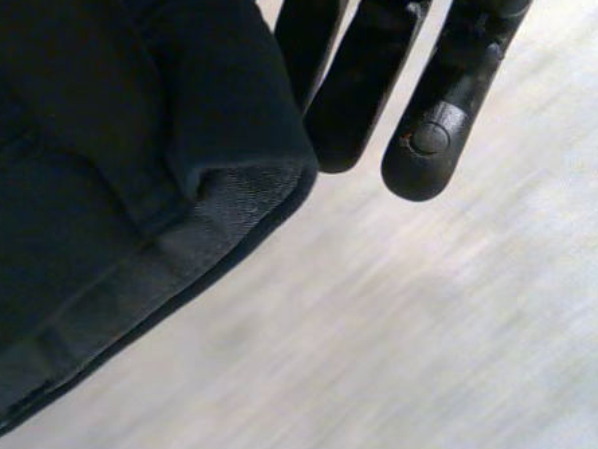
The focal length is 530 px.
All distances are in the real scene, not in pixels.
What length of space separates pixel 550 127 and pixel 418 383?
30.5 centimetres

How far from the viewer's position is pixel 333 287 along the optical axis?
53.2cm

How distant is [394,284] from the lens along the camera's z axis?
53.8 centimetres

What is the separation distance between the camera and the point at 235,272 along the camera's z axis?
52.3 cm

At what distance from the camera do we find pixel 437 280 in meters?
0.542

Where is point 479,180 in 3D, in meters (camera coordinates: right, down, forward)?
(0.187, -0.046, 0.566)

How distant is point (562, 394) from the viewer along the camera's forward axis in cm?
52.5

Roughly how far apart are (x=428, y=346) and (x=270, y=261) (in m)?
0.170

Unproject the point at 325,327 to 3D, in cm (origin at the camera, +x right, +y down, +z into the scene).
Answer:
(2.5, 9.8, 52.1)

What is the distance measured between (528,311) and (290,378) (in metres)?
0.241

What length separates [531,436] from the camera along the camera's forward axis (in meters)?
0.514

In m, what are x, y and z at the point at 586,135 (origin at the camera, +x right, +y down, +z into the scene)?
(0.305, -0.096, 0.582)

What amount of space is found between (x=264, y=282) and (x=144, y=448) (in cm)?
18.2

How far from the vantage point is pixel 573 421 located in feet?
1.707

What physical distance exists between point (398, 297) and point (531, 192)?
0.592 ft

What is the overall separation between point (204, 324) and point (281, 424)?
0.113 m

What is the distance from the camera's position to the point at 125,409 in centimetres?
47.9

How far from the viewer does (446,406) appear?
1.685 feet
